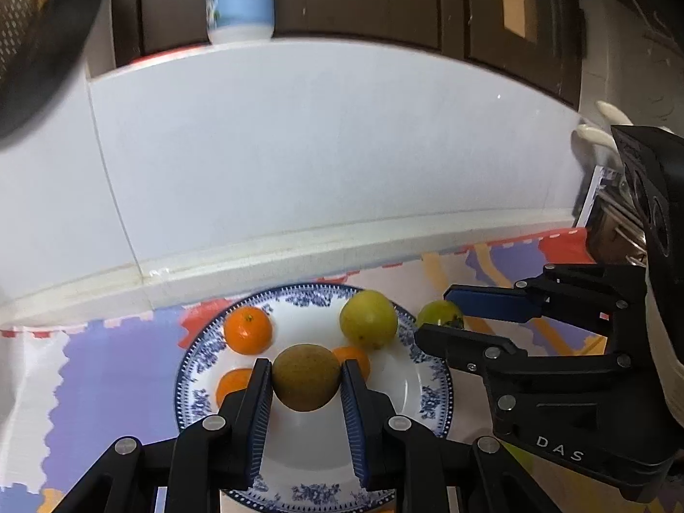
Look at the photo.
breadth of the orange at (246, 326) - 40 millimetres
width of the yellowish fruit at (367, 318) in scene - 47 millimetres
the orange at (246, 326)–the plate at (308, 480) distance - 126 millimetres
